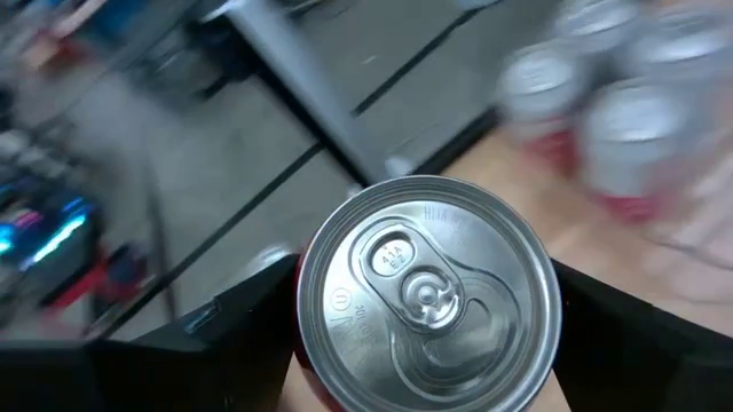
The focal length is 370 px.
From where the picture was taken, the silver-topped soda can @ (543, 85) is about 29.4cm away.
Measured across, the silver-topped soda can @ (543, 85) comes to 6.0cm.
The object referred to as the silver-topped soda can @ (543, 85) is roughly 9.5cm long.
